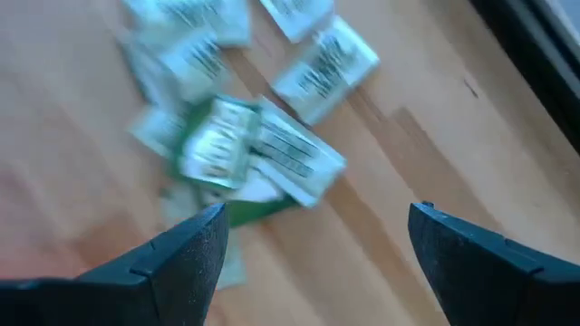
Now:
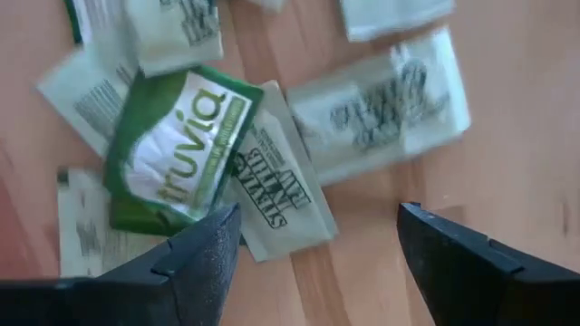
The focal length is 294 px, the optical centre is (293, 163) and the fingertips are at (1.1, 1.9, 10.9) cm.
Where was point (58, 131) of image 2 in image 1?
[148, 160]
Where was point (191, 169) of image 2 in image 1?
[227, 154]
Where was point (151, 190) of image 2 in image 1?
[202, 172]
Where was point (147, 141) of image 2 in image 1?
[197, 142]
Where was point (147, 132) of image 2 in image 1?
[195, 137]
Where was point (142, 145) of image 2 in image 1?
[194, 145]
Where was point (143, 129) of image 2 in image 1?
[192, 136]
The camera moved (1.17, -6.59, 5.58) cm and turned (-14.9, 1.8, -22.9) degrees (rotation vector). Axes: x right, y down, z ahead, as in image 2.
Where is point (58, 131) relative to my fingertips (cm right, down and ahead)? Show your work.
In image 1: (148, 160)
Lens distortion: small
Without the rotation = (148, 160) rotated by (14.9, -1.8, 22.9) degrees = (156, 19)
Disparity in y = 19 - 131 = -112 px
Pixels from centre = 19 - 163 = -144 px
Depth = (focal length · move down - pixels from centre · move ahead) / disparity = (294 · (-6.59) - (-144) · 5.58) / (-112) = (-1937.46 - (-803.52)) / (-112) = -1133.94 / (-112) = 10.1 cm
Right of the camera = (x - centre x) · depth / focal length = (58 - 293) · 10.1 / 294 = -8.1 cm
Down from the camera = (y - centre y) · depth / focal length = (131 - 163) · 10.1 / 294 = -1.1 cm
Offset = (right, down, depth) - fingertips = (-8.1, -1.1, 10.1) - (1.1, 1.9, 10.9) = (-9.2, -3.0, -0.8) cm
Between the fingers? no
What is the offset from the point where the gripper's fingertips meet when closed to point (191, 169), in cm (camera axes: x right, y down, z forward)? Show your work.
In image 1: (227, 154)
Lens distortion: small
Without the rotation = (227, 154) rotated by (14.9, -1.8, 22.9) degrees = (239, 48)
Disparity in y = 48 - 169 = -121 px
Pixels from centre = 48 - 163 = -115 px
Depth = (focal length · move down - pixels from centre · move ahead) / disparity = (294 · (-6.59) - (-115) · 5.58) / (-121) = (-1937.46 - (-641.7)) / (-121) = -1295.76 / (-121) = 10.7 cm
Right of the camera = (x - centre x) · depth / focal length = (191 - 293) · 10.7 / 294 = -3.7 cm
Down from the camera = (y - centre y) · depth / focal length = (169 - 163) · 10.7 / 294 = 0.2 cm
Offset = (right, down, depth) - fingertips = (-3.7, 0.2, 10.7) - (1.1, 1.9, 10.9) = (-4.8, -1.7, -0.2) cm
Between the fingers? maybe
